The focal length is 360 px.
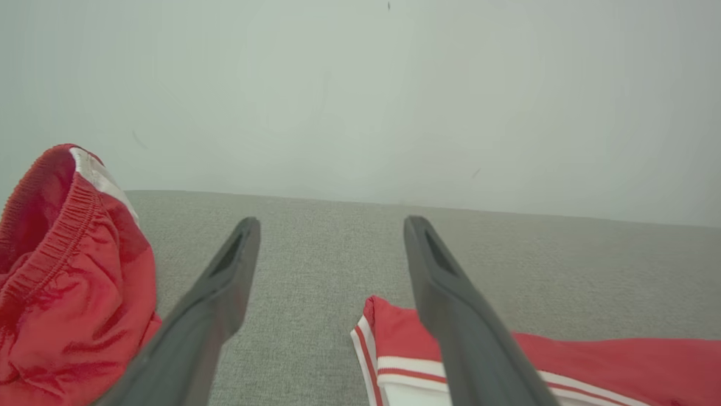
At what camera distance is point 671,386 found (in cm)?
21.2

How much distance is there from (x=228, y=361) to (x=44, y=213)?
17.4 cm

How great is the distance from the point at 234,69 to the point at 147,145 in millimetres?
203

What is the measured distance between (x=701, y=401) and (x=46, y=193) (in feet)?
1.452

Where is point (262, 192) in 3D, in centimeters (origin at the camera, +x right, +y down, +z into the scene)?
(-17.7, -1.9, 62.3)

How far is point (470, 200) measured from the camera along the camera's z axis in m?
0.657

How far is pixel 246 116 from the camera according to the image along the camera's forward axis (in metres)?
0.569

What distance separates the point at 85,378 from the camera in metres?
0.181

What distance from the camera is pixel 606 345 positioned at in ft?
0.828

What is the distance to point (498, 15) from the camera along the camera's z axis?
1.778ft

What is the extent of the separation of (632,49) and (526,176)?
240 millimetres

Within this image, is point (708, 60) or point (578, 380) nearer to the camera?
point (578, 380)

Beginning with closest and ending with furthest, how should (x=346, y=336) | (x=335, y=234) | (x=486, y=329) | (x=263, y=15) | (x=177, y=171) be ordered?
(x=486, y=329) → (x=346, y=336) → (x=335, y=234) → (x=263, y=15) → (x=177, y=171)

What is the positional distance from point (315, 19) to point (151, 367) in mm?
554

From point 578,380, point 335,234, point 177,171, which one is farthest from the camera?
point 177,171

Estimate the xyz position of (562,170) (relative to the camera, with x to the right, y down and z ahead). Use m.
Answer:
(0.347, -0.056, 0.646)

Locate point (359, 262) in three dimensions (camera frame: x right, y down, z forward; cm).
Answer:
(-0.2, 5.6, 33.2)

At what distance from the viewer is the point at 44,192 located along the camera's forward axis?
0.229m

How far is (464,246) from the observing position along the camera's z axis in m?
0.380

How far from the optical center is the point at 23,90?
1.706ft

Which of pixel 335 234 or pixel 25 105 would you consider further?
pixel 25 105

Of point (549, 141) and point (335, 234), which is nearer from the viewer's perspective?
point (335, 234)

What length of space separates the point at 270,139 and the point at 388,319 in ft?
1.423
